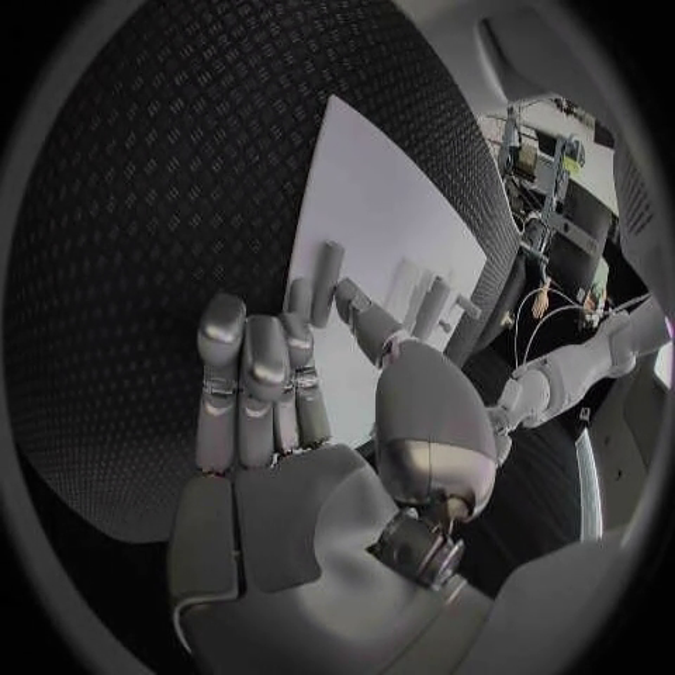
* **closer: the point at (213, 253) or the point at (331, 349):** The point at (213, 253).
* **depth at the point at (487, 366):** 1.66 m.
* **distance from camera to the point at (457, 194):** 0.17 m.
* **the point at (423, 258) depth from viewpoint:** 0.19 m.
